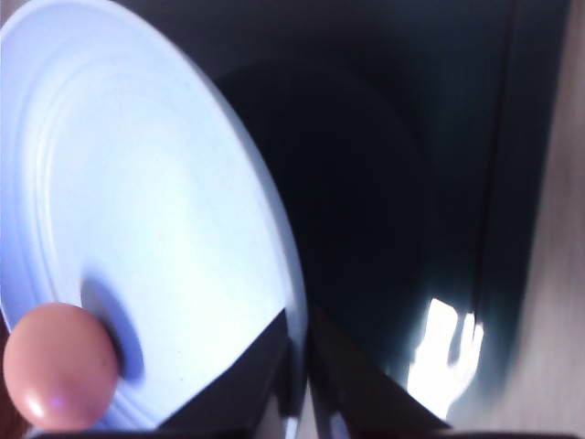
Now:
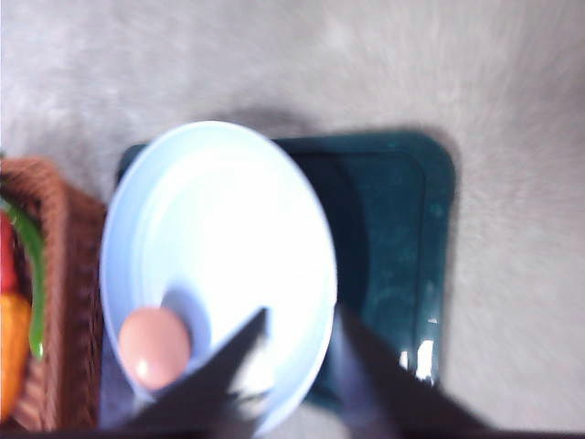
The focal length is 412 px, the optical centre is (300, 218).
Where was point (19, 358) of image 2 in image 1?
out of view
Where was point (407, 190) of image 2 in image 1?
out of view
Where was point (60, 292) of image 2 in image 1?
out of view
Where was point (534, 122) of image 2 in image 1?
out of view
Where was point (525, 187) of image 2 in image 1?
out of view
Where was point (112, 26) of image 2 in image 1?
out of view
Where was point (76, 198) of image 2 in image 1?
out of view
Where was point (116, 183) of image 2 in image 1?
hidden
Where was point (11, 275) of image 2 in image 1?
out of view
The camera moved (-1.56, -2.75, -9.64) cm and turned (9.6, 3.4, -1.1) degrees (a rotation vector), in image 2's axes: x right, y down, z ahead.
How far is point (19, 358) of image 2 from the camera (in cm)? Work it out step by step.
Same point in image 1: out of view, so can't triangulate
Estimated depth ≈ 37.3 cm
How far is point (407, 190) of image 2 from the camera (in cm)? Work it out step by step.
Same point in image 1: out of view, so can't triangulate
Estimated depth ≈ 22.2 cm
